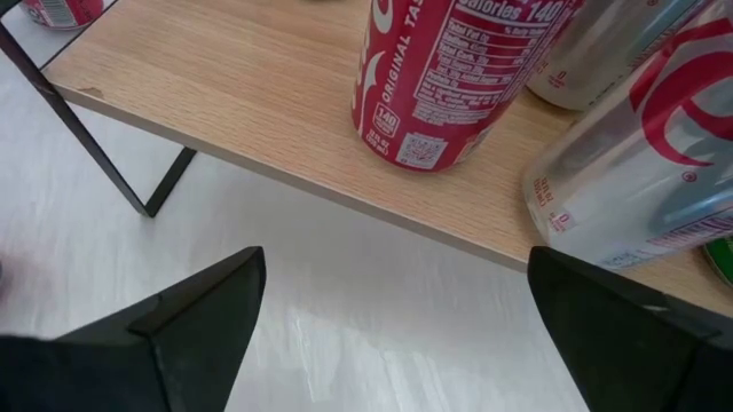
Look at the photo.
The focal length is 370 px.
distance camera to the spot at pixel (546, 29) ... 11 cm
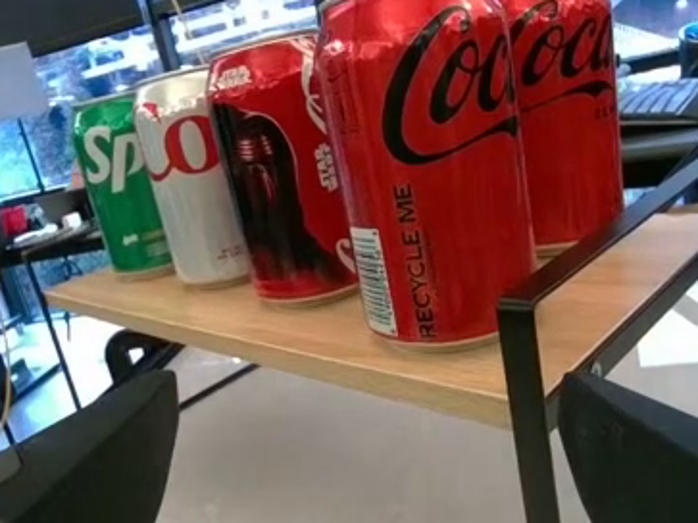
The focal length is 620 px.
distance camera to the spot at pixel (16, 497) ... 6 cm
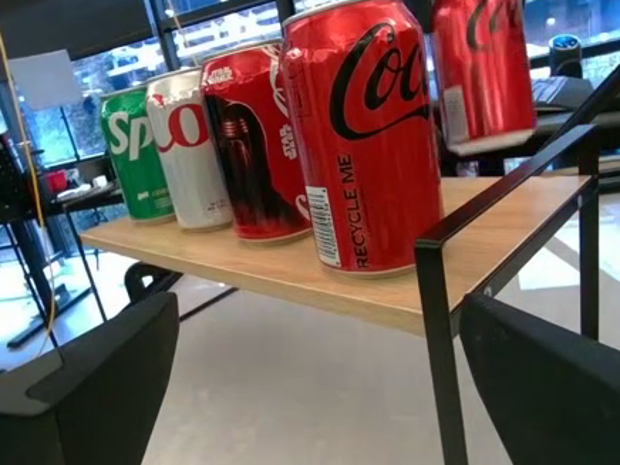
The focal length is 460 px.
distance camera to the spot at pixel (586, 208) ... 29 cm
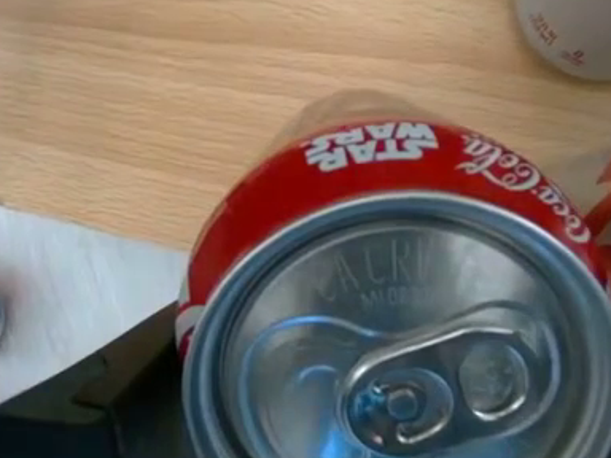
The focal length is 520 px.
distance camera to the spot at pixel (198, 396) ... 7 cm
